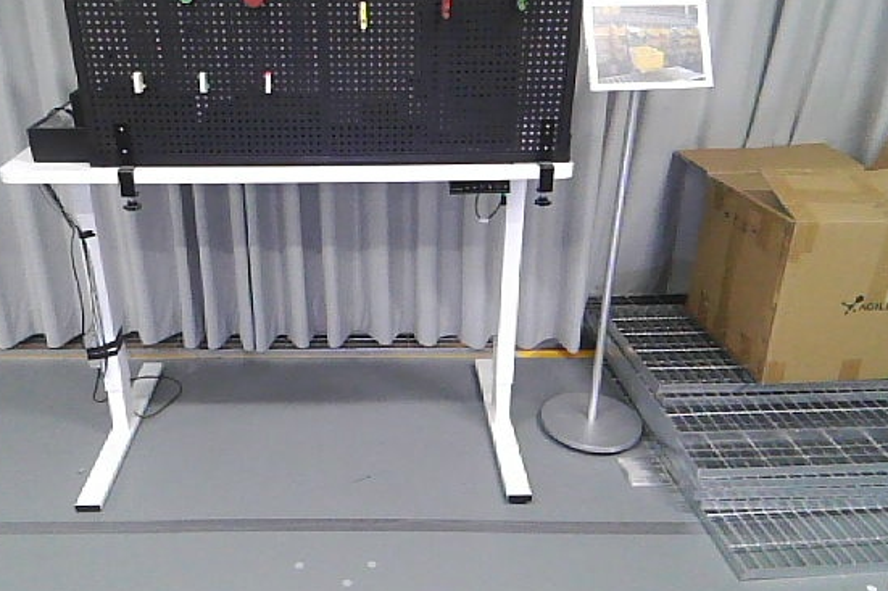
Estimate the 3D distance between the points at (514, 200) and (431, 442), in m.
0.746
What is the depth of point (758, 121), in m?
2.405
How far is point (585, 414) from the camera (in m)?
2.182
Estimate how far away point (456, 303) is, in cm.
259.4
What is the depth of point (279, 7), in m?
1.511
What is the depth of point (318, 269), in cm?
254.9
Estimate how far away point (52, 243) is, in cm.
250.6
